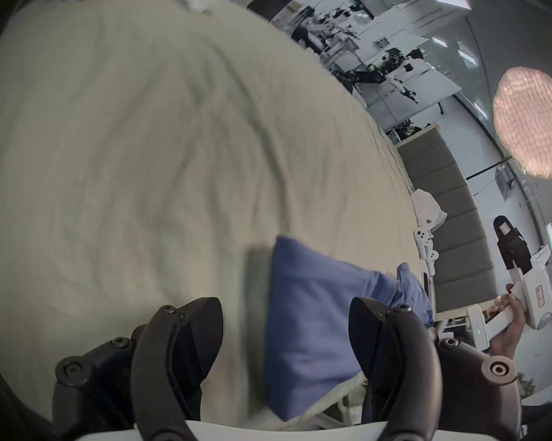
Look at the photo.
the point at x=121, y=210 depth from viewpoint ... 10.3 cm
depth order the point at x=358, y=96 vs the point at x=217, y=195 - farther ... The point at x=358, y=96
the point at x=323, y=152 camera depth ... 31.7 cm
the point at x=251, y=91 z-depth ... 24.7 cm
